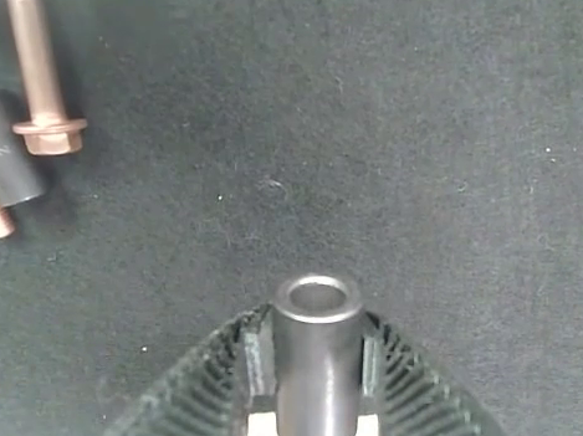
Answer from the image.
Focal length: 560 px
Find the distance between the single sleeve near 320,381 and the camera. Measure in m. 0.118 m
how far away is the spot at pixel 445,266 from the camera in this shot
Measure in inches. 7.9 in
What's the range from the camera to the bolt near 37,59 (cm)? 18.3 cm
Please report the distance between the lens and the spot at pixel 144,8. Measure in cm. 17.9 cm
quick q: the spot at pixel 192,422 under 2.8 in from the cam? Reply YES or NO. NO
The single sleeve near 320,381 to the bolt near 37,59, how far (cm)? 13.5 cm
